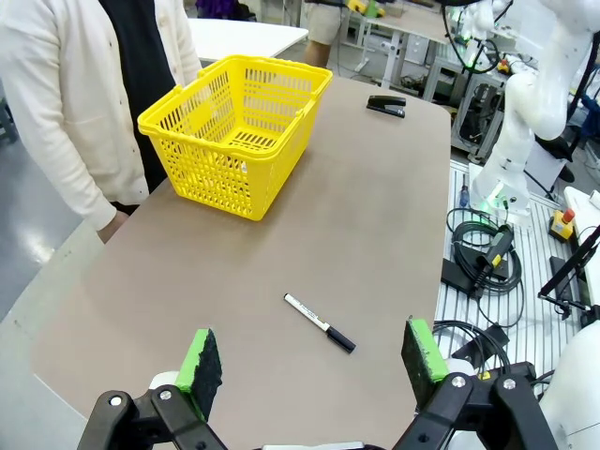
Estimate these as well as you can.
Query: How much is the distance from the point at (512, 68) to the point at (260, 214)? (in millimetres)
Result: My estimate is 2281 mm.
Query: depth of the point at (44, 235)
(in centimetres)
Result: It's about 165.4 cm away.
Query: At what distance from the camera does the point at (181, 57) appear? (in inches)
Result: It's roughly 29.4 in from the lens.
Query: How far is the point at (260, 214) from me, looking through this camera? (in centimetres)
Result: The point at (260, 214) sits about 61.1 cm away.
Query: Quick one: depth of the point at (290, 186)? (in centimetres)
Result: Somewhere near 71.0 cm.
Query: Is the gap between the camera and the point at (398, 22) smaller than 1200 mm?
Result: no
